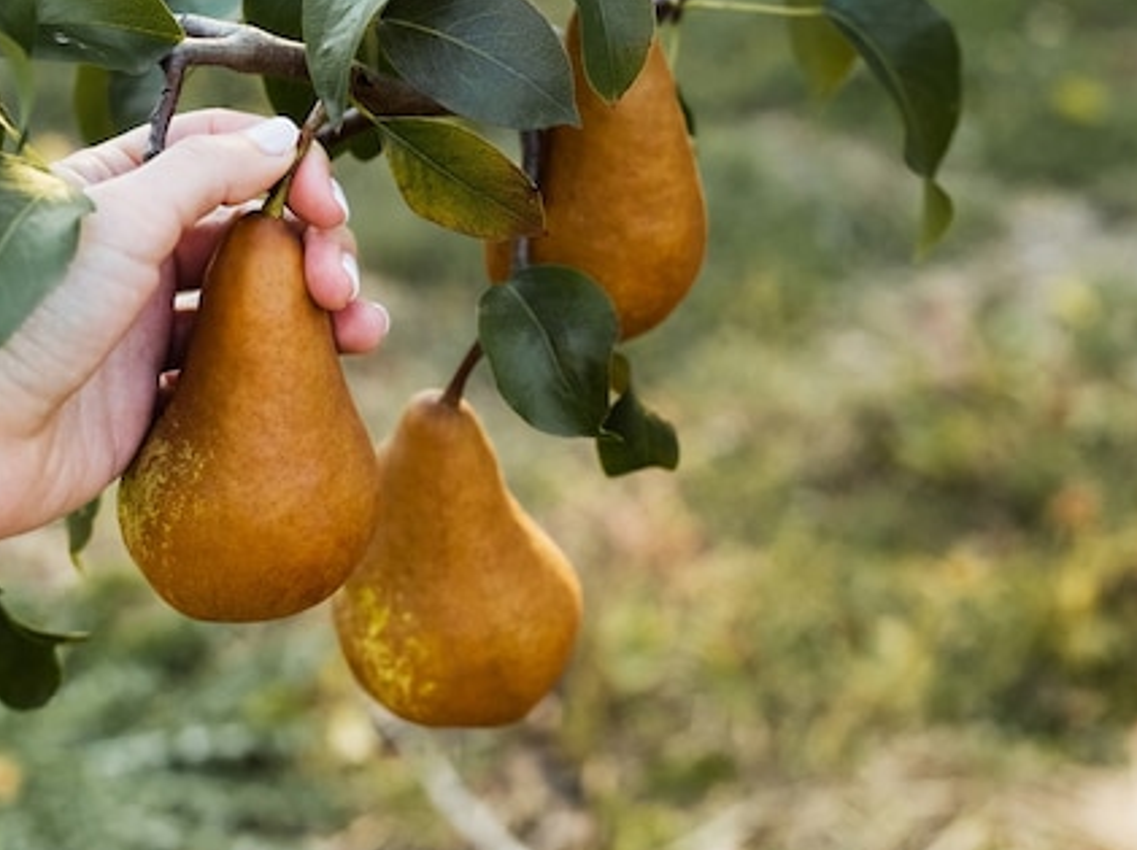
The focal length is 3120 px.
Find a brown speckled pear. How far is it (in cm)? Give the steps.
Position in the image: (252, 449)
Edges: (236, 616), (274, 222)
Size in the image = sqrt((274 - 236)^2 + (616 - 222)^2) = 396 px
Real size: about 11.1 cm
Distance from the camera = focal length * real size / size in the image = 3120 * 11.1 / 396 = 87.5 cm
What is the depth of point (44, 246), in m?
0.77
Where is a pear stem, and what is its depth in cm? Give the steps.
Position in the image: (298, 160)
Edges: (268, 214), (320, 101)
Size in the image = sqrt((320 - 268)^2 + (214 - 101)^2) = 124 px
Real size: about 3.6 cm
Distance from the camera = focal length * real size / size in the image = 3120 * 3.6 / 124 = 90.6 cm
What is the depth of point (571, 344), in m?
0.89
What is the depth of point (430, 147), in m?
0.87
